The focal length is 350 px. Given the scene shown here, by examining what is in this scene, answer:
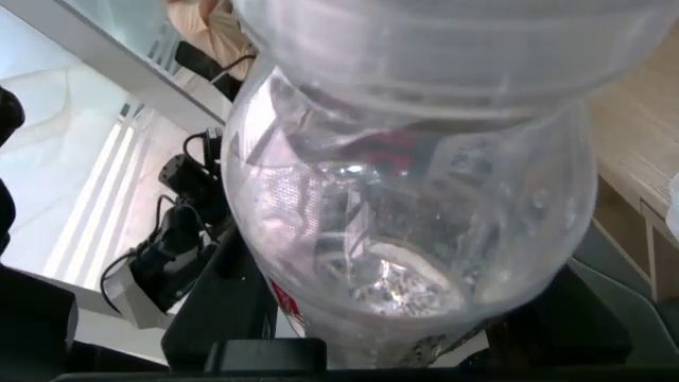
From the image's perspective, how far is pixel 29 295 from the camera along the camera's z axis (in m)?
0.33

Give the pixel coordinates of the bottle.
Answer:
(413, 212)

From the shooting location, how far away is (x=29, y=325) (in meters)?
0.32

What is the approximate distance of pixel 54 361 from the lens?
1.091 feet

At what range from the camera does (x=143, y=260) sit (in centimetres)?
55.9

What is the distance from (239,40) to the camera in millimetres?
1857
